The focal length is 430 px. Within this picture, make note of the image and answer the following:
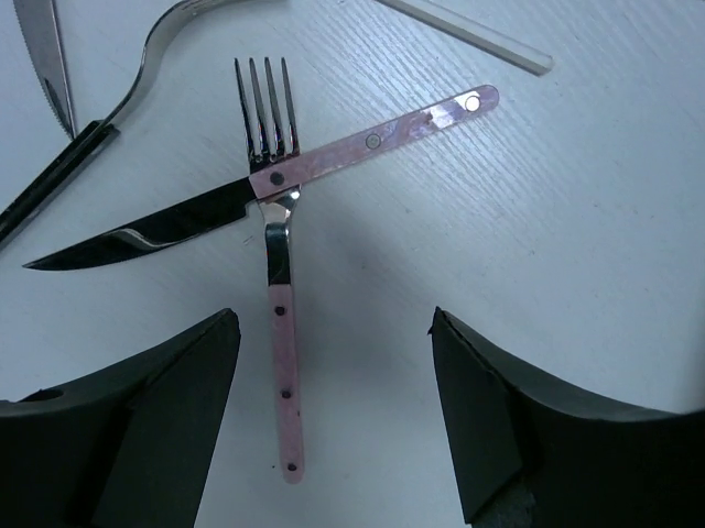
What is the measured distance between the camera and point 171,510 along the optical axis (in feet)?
0.309

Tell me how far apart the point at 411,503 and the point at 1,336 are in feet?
0.796

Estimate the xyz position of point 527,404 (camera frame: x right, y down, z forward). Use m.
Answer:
(0.029, 0.022, 0.071)

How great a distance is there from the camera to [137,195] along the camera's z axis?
20.5 cm

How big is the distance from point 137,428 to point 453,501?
0.726 ft

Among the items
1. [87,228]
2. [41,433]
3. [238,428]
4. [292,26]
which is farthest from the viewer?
[238,428]

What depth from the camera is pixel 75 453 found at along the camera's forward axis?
0.062 meters

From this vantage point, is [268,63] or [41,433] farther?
[268,63]

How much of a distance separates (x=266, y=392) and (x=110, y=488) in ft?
0.530

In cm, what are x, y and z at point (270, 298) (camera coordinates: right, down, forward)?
(-4.1, 1.4, 21.2)

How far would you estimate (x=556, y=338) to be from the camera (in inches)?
8.73

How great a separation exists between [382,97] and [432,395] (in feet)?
0.500

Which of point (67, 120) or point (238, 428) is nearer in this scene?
point (67, 120)

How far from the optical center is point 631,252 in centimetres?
21.0

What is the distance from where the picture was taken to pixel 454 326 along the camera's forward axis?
12.5 centimetres

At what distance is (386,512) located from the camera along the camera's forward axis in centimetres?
25.1

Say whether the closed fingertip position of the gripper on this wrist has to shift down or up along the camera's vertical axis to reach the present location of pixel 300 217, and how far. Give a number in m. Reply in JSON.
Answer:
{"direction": "up", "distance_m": 0.042}

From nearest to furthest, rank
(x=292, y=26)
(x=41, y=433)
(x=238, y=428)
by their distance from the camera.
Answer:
(x=41, y=433)
(x=292, y=26)
(x=238, y=428)

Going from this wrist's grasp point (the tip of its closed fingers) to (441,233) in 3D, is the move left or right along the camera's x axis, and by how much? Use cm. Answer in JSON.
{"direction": "right", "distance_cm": 4.9}

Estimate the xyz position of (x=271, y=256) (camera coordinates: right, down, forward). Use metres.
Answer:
(-0.039, -0.007, 0.208)

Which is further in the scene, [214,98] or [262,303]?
[262,303]

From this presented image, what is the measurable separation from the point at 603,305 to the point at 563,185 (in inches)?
2.59

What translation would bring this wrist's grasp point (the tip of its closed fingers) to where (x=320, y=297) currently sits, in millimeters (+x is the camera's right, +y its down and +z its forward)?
(-10, -3, 68)

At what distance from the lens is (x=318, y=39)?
187mm

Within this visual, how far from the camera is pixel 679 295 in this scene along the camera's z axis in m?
0.215

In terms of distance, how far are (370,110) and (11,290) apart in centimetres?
20.2

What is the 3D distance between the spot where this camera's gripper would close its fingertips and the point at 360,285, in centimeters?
6.7
